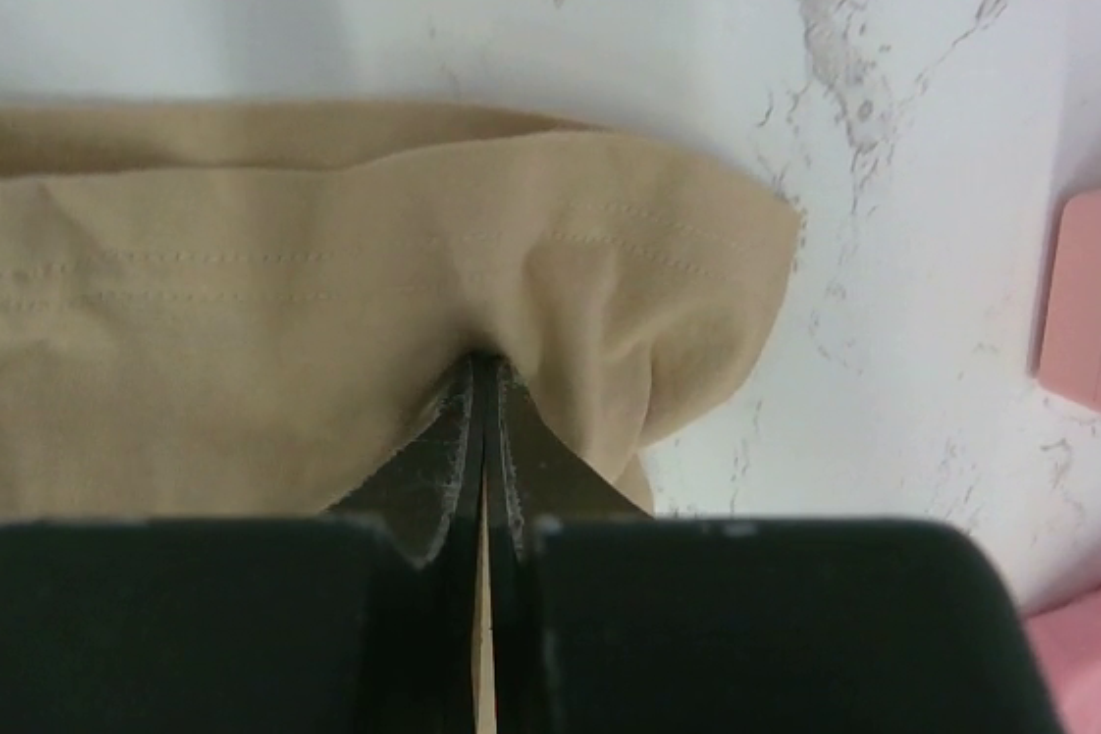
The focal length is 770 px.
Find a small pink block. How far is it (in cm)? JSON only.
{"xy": [1084, 328], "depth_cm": 20.6}
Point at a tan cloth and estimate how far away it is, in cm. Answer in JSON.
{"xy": [148, 309], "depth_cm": 12.9}
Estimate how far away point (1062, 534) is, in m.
0.256
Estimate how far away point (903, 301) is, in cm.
19.7
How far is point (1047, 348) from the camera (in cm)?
21.7
